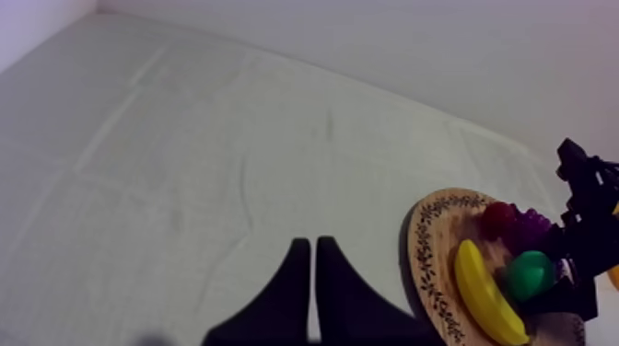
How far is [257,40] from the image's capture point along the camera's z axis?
2.084ft

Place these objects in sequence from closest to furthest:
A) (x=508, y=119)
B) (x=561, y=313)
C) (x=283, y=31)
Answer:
(x=561, y=313) < (x=283, y=31) < (x=508, y=119)

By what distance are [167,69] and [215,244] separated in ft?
1.069

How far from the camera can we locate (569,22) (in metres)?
0.529

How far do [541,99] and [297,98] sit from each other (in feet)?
1.821

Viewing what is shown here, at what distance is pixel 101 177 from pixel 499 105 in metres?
0.747

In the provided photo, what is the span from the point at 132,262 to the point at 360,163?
306 millimetres

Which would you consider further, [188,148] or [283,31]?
[283,31]

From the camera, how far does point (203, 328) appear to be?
0.264 metres

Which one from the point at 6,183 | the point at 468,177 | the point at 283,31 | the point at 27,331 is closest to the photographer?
the point at 27,331

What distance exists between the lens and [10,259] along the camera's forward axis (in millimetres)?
244

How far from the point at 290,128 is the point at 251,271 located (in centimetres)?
23.0

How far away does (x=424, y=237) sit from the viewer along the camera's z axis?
38.9cm

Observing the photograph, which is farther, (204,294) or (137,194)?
(137,194)

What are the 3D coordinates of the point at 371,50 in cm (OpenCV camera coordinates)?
(11.8, -23.8, 63.8)

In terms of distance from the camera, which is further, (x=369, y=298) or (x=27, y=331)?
(x=27, y=331)

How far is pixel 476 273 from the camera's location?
0.329 m

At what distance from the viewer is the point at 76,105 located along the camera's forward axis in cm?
40.3

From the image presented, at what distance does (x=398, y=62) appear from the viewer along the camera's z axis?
0.650 m

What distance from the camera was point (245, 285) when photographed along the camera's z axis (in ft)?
0.990

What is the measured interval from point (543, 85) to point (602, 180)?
46.9 cm

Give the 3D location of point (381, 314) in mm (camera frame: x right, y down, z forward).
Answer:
(16, 30, 71)

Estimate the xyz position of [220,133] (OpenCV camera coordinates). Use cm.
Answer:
(-11.1, -5.3, 43.7)
